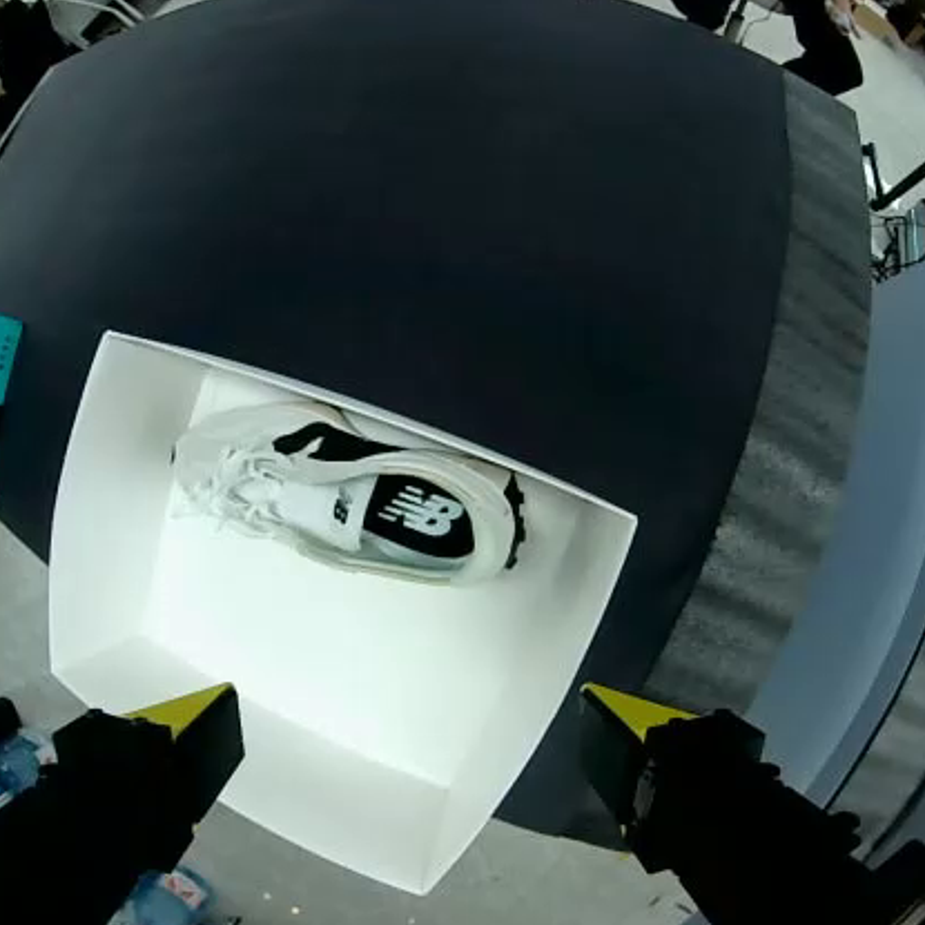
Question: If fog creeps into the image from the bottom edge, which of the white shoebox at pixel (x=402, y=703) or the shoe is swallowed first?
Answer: The white shoebox

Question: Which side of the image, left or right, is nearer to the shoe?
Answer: Left

